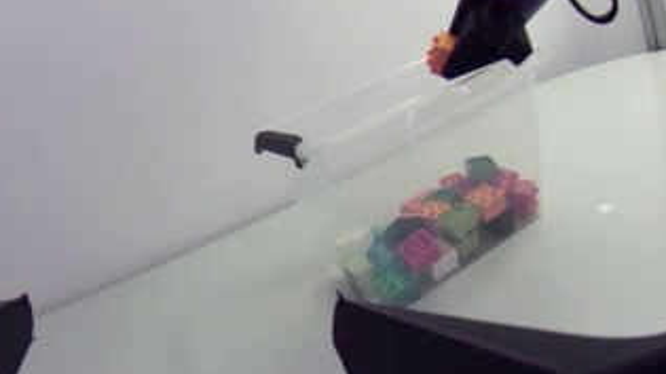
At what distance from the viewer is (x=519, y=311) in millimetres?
380

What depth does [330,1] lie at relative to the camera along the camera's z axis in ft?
2.60

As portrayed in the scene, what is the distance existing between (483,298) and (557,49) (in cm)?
87.4

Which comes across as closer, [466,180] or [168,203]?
[466,180]

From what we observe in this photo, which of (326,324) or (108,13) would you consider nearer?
(326,324)

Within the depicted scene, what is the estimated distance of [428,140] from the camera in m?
0.40

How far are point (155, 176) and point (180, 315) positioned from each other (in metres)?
0.27

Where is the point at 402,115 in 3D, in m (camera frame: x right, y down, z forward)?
(0.057, -0.055, 0.375)

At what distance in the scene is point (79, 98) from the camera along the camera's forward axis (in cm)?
64.9

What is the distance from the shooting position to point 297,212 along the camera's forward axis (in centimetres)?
75.7

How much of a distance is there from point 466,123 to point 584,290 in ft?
0.59

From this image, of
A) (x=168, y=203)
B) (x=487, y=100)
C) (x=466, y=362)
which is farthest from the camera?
(x=168, y=203)

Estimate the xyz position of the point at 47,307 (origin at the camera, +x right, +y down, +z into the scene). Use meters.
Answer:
(-0.462, 0.207, 0.674)

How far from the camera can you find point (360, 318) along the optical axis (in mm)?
100

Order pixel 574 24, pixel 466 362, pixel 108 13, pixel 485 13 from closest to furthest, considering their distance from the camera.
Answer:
pixel 466 362 → pixel 485 13 → pixel 108 13 → pixel 574 24

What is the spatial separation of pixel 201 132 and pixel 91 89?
0.19 meters

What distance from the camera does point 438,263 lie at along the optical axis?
44.9 centimetres

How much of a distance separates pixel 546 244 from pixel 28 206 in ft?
2.36

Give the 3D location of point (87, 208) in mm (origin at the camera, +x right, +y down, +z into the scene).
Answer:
(-383, 34, 683)

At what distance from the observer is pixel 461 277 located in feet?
1.50

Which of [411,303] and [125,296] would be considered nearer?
[411,303]

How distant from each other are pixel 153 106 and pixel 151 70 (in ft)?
0.19

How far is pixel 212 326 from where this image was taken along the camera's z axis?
0.51 metres
